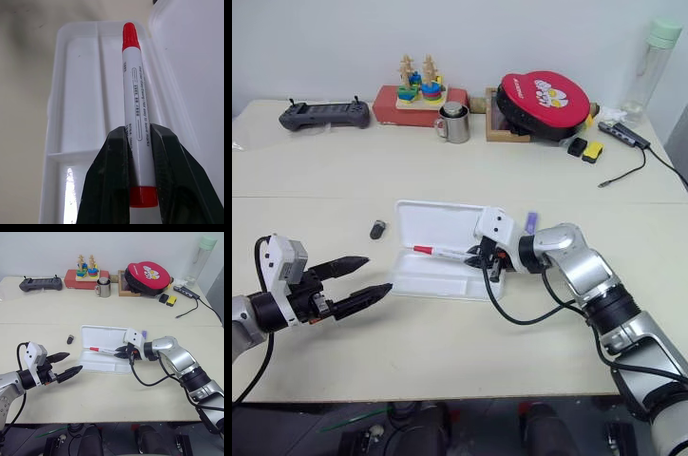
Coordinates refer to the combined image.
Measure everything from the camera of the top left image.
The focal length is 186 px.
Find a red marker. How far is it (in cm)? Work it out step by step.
Position in the image: (135, 117)
Opposite edges: (124, 115), (148, 114)
Span in the image = sqrt((148 - 124)^2 + (115 - 114)^2) = 24 px
Actual span: about 1.2 cm
Depth = focal length * actual span / span in the image = 186 * 1.2 / 24 = 9.3 cm
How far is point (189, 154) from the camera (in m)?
0.069
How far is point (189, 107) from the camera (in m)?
0.137
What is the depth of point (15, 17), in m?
0.211
